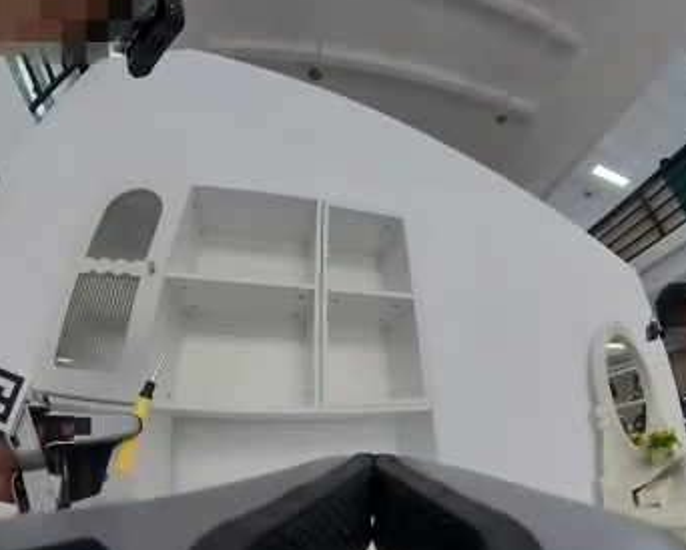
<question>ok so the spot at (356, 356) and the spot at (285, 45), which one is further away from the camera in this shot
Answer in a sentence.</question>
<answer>Of the spot at (356, 356) and the spot at (285, 45), the one sitting further away is the spot at (285, 45).</answer>
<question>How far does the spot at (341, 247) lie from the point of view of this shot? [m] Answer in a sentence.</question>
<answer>Along the camera's viewing axis, the spot at (341, 247) is 1.15 m out.</answer>
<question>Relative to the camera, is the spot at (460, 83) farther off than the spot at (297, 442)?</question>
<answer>Yes.</answer>
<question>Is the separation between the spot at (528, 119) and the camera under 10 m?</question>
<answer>Yes.</answer>
